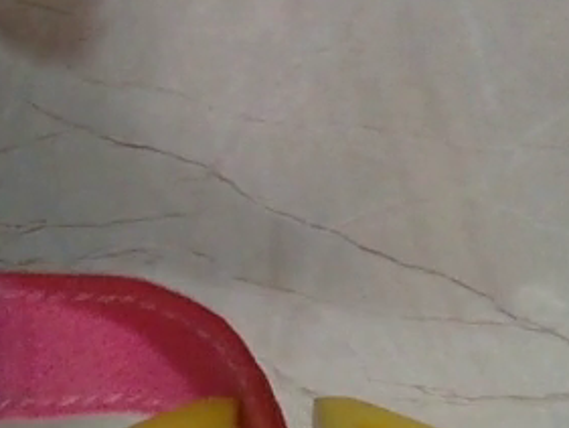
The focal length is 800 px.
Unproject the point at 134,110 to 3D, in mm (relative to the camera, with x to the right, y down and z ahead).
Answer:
(-21, -14, 110)

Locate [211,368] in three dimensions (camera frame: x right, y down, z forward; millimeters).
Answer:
(-9, 19, 101)

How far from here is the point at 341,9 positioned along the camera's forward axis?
3.93 inches

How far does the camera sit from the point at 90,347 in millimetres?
110

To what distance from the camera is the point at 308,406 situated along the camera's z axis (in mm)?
124

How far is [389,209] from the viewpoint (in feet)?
0.358

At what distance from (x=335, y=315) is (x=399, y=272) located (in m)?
0.012

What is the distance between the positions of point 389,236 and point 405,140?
14 millimetres

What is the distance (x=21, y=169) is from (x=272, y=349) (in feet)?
0.150

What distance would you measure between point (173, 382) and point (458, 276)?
0.041 meters

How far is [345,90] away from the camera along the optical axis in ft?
0.341

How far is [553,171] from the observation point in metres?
0.104

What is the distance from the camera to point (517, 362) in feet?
0.377

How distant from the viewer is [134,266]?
11.9cm

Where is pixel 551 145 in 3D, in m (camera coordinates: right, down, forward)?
(0.034, -0.009, 0.102)

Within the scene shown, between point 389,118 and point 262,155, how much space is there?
0.018 metres

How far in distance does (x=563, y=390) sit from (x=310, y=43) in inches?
2.38

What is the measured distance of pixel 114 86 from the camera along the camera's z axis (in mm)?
109
